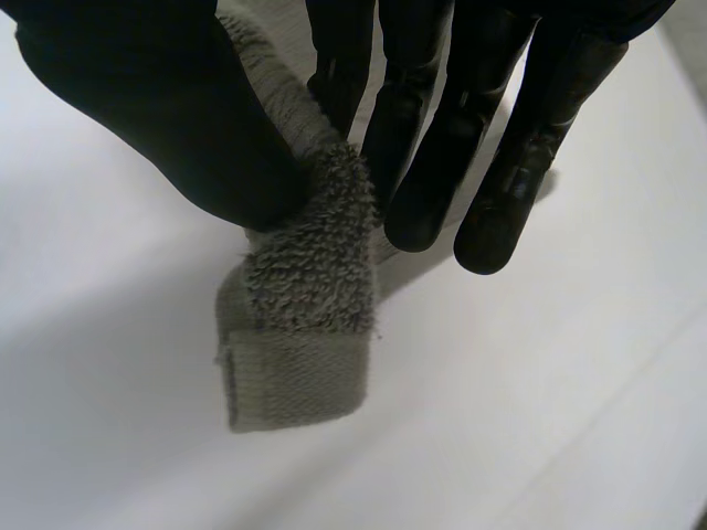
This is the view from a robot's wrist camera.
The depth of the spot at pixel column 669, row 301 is 422mm.
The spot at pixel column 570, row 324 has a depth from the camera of 347mm.
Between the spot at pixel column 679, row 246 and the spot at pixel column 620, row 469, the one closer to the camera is the spot at pixel column 620, row 469.
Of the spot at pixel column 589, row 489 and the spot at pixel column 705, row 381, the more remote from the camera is the spot at pixel column 705, row 381.
